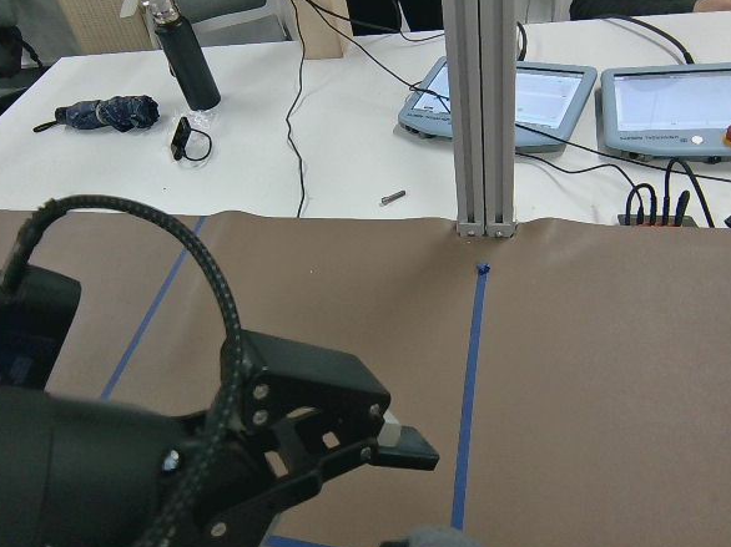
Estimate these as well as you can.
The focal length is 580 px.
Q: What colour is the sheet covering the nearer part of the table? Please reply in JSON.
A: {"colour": "brown"}
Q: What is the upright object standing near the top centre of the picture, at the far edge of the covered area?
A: It is a metal post that looks like a grooved aluminium profile.
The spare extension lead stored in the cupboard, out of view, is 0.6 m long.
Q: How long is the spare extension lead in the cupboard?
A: The spare extension lead is 0.6 m long.
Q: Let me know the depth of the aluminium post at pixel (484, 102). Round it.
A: Roughly 0.55 metres from the viewpoint.
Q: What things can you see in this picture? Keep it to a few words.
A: Gripper, metal post, two tablet-like screens, cables, bottle, folded umbrella, blue tape
